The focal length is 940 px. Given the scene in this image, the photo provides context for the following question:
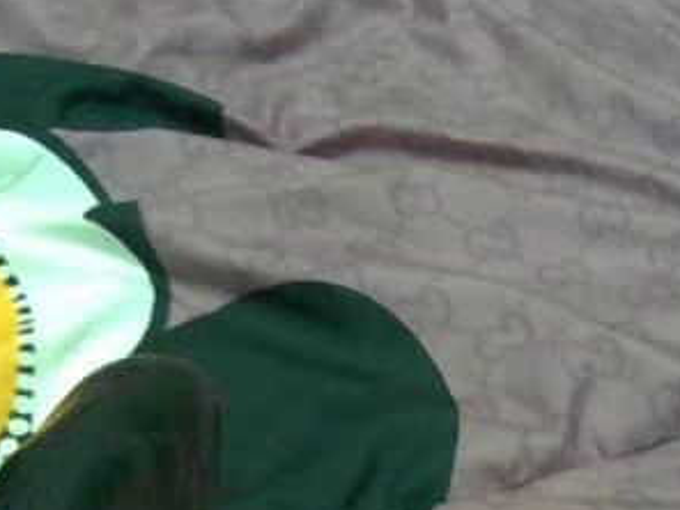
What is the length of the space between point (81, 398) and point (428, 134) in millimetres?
264

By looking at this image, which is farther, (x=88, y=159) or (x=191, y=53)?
(x=191, y=53)

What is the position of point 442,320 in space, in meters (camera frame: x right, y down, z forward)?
(0.029, 0.019, 0.262)

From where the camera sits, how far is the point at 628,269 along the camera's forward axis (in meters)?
0.290

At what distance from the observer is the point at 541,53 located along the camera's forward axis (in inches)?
15.07

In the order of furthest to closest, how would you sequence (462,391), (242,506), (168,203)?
(168,203)
(462,391)
(242,506)

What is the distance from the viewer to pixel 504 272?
0.283 m

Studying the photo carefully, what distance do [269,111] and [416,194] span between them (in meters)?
0.077

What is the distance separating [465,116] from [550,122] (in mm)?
33

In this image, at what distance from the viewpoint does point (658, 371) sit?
250 millimetres

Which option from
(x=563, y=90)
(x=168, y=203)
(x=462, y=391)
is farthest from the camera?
(x=563, y=90)

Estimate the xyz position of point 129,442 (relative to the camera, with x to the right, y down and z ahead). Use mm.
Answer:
(-17, 15, 77)

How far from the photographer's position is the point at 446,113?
0.359m

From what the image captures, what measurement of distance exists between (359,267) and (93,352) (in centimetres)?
7.7

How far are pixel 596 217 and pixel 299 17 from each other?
0.524ft

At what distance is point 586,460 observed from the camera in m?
0.226

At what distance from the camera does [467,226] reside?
0.973ft

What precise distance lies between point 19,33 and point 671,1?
0.287 metres

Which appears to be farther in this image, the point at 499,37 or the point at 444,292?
the point at 499,37

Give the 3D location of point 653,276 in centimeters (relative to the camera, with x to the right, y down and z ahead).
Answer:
(10.0, 0.7, 28.8)

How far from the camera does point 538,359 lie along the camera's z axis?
25.1 centimetres

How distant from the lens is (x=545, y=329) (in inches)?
10.25

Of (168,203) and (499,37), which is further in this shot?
(499,37)
